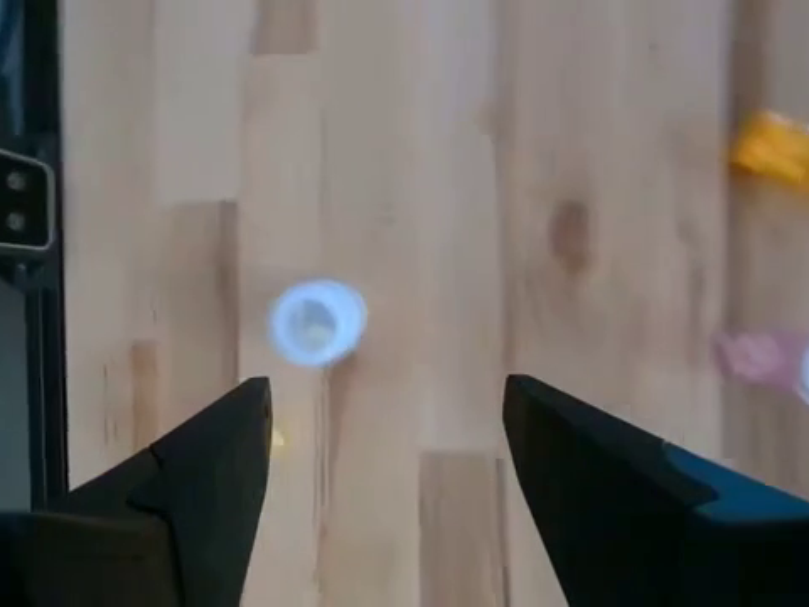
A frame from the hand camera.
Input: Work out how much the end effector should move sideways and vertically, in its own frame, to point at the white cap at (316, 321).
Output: Left: 25 mm, down: 44 mm.
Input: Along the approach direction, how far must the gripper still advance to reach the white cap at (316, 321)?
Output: 147 mm.
